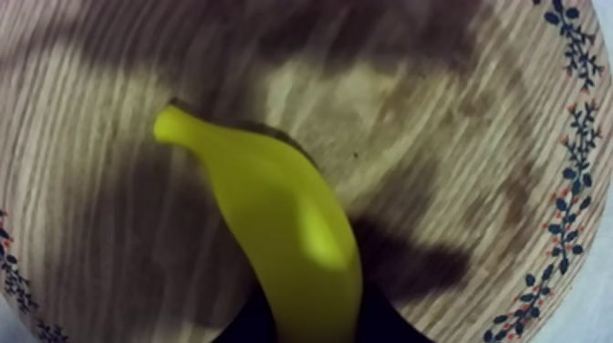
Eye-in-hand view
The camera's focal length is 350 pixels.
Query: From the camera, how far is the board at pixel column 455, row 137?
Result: about 12.5 cm
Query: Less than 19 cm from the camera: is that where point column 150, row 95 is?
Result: yes
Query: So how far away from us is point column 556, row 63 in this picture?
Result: about 11.3 cm
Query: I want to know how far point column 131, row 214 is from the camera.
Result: about 13.2 cm
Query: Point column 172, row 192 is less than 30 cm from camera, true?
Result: yes
